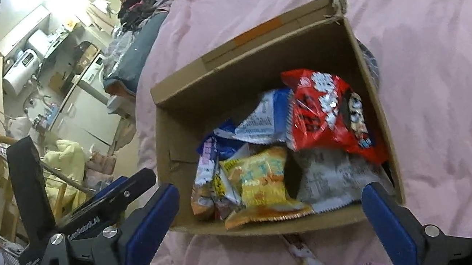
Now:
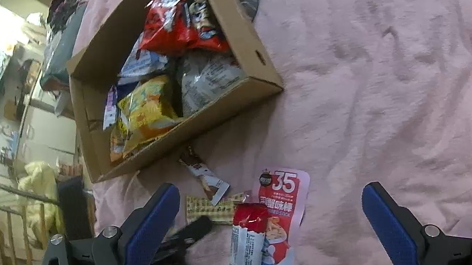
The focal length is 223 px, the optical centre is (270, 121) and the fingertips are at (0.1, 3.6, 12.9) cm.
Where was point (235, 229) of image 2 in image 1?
out of view
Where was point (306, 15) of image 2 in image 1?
[428, 124]
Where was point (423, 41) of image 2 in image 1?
out of view
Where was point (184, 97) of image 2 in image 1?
[306, 182]
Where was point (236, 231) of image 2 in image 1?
out of view
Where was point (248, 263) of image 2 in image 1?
out of view
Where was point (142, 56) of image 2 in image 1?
[265, 124]
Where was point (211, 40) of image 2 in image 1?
[368, 150]
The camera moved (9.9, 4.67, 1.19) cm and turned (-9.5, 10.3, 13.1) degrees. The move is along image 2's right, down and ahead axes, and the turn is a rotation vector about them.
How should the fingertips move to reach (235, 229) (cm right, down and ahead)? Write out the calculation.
Same point in image 1: out of view, so can't triangulate
Estimated depth ~ 17.9 cm
Right of the camera ~ -3.1 cm
Down from the camera ~ 9.5 cm
Offset = (right, down, depth) - fingertips = (-3.1, 9.5, 17.9) - (0.1, 3.6, 12.9) = (-3.2, 5.9, 5.0) cm
Between the fingers? no
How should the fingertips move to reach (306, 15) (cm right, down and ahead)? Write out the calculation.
Same point in image 1: (428, 124)
Lens distortion: too large to triangulate
Estimated depth ~ 23.1 cm
Right of the camera ~ 4.1 cm
Down from the camera ~ -12.0 cm
Offset = (right, down, depth) - fingertips = (4.1, -12.0, 23.1) - (0.1, 3.6, 12.9) = (4.0, -15.6, 10.2) cm
Between the fingers? no
